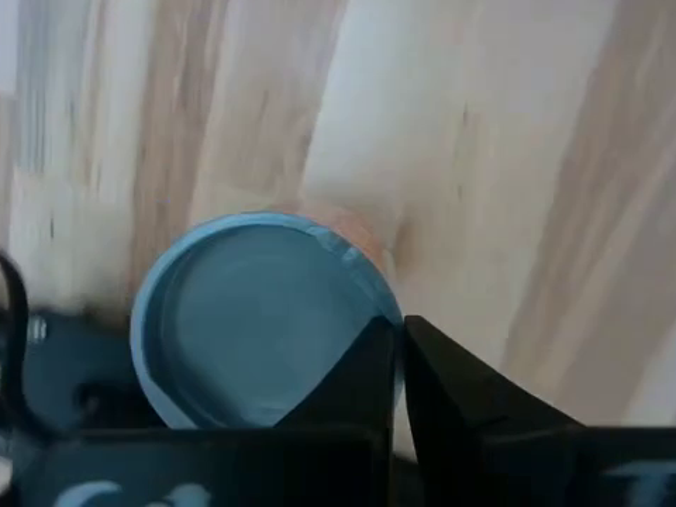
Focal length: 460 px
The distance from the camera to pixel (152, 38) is 18.3 centimeters.
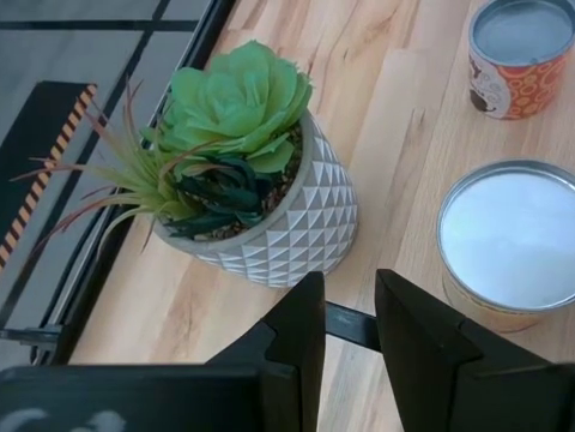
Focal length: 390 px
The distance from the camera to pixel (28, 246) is 184.0 centimeters.
